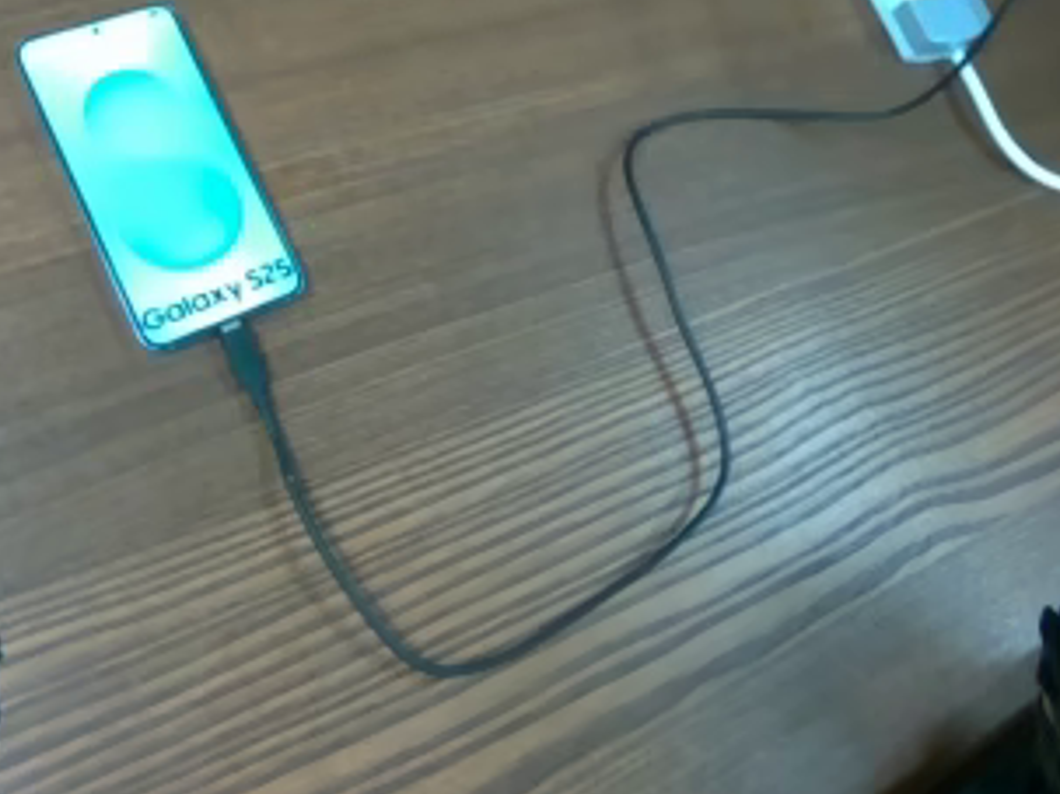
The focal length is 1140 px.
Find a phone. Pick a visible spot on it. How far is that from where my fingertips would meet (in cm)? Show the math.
Where the fingertips would meet: at (530, 656), depth ≈ 9.5 cm
Phone: at (183, 229), depth ≈ 46.5 cm
Forward = object depth - fingertip depth = 46.5 - 9.5 = 37.0 cm
Right of the fingertips ≈ -14.6 cm
Down from the fingertips ≈ -4.5 cm
Distance = sqrt(forward^2 + right^2 + down^2) = sqrt(37.0^2 + (-14.6)^2 + (-4.5)^2) = 40.0 cm
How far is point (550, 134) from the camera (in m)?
0.551
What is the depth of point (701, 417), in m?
0.525
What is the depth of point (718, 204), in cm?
57.0
